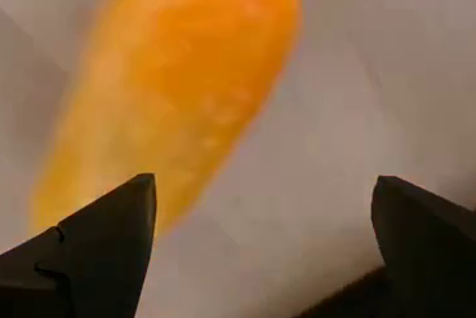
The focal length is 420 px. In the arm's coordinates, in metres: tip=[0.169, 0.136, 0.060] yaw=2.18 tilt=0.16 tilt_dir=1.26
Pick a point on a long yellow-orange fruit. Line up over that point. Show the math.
Long yellow-orange fruit: pixel (174, 79)
Spot straight below the gripper: (239, 112)
Gap right in the image ≈ -0.023 m
Gap up in the image ≈ 0.015 m
Image right, in the arm's axes = (cos(yaw), sin(yaw)) = (cos(2.18), sin(2.18)) = (-0.572, 0.820)
Image up, in the arm's axes = (-sin(yaw), cos(yaw)) = (-0.820, -0.572)
Move = gap right × image right + gap up × image up = -0.023 × (-0.572, 0.820) + 0.015 × (-0.820, -0.572) = (0.001, -0.027) m
Goal = tip + move = (0.169, 0.136) + (0.001, -0.027) = (0.170, 0.109) m
Distance to move = √(0.001² + (-0.027)²) = 0.027 m
Lined up to begin with (within 0.02 m)? 0.027 ≥ 0.02, so no
